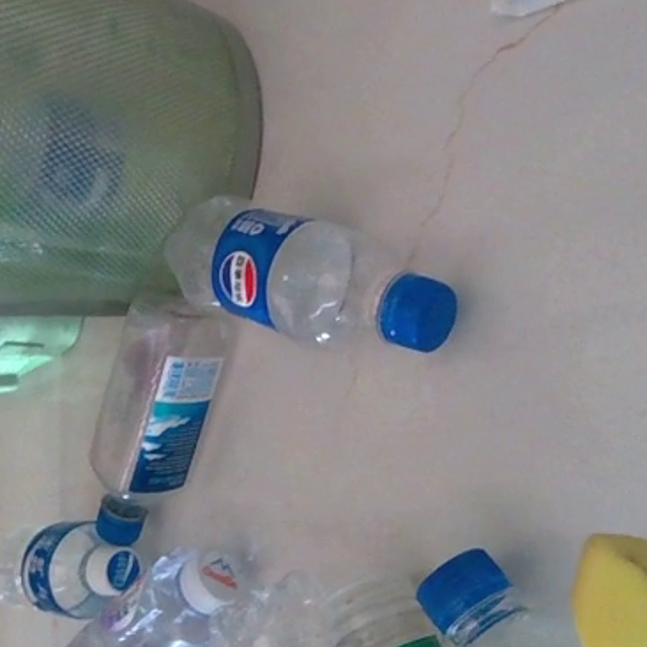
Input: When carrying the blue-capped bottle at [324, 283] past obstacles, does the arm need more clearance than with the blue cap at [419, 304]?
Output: Yes.
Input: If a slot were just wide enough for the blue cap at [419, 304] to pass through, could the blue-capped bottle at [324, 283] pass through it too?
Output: No.
